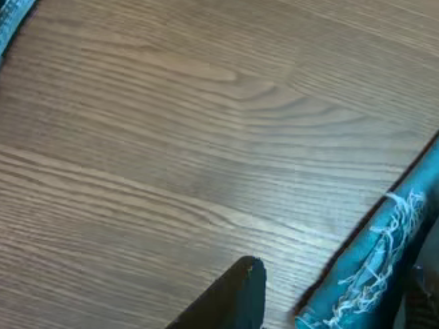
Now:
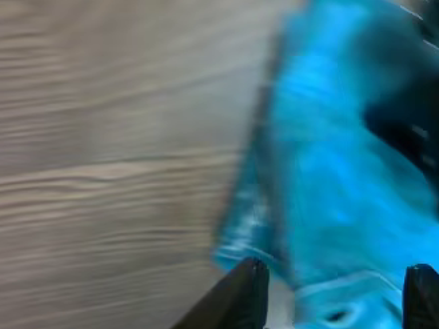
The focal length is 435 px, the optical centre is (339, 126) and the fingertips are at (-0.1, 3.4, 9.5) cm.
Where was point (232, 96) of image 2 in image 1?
[352, 197]
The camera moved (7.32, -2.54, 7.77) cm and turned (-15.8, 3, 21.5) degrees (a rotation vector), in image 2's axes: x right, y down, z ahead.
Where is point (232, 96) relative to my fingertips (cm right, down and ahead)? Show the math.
Match in image 1: (352, 197)
Lens distortion: small
Without the rotation = (352, 197) rotated by (15.8, -3, -21.5) degrees = (332, 74)
Disparity in x = 332 - 232 = 100 px
Pixels from centre = 332 - 339 = -7 px
Depth = (focal length * move right - pixels from centre * move ahead) / disparity = (435 * 7.32 - (-7) * 7.77) / 100 = (3184.2 - (-54.39)) / 100 = 3238.59 / 100 = 32.4 cm
Right of the camera = (x - centre x) * depth / focal length = (232 - 339) * 32.4 / 435 = -8.0 cm
Down from the camera = (y - centre y) * depth / focal length = (96 - 126) * 32.4 / 435 = -2.2 cm
Offset = (right, down, depth) - fingertips = (-8.0, -2.2, 32.4) - (-0.1, 3.4, 9.5) = (-7.9, -5.6, 22.9) cm
Between the fingers? no
